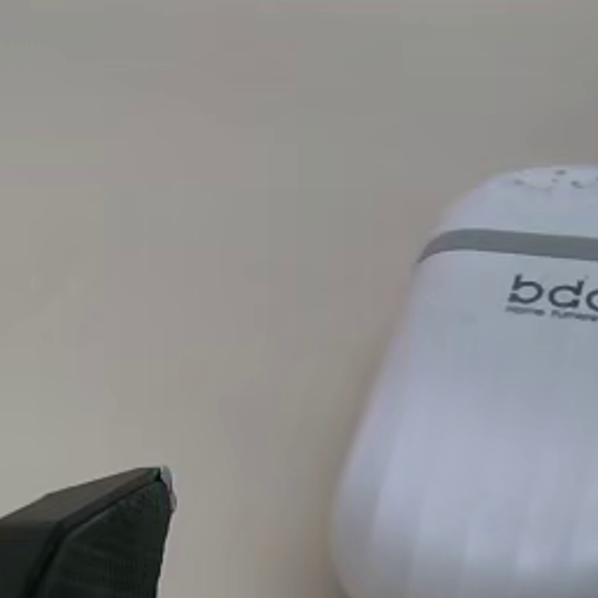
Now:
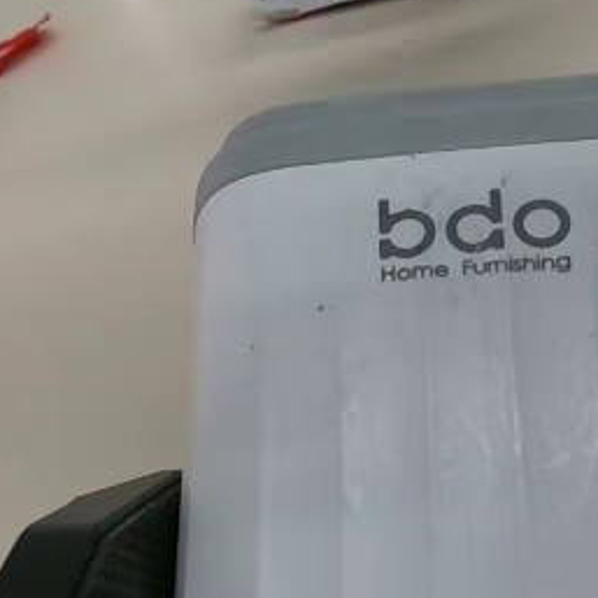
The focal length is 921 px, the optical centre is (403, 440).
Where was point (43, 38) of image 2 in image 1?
out of view
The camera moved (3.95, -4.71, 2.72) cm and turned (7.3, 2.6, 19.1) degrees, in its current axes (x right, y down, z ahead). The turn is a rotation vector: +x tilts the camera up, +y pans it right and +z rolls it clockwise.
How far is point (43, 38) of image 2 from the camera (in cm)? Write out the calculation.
Same point in image 1: out of view, so can't triangulate
Depth ≈ 57.7 cm
